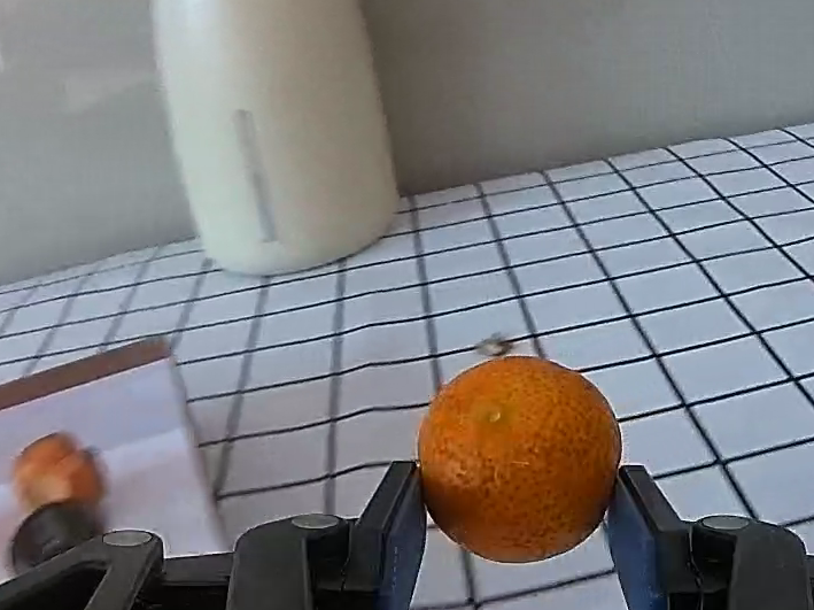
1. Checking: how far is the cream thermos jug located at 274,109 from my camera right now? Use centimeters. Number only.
46.8
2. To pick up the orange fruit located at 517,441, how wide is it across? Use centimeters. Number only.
3.5
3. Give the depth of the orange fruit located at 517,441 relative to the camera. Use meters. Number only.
0.141
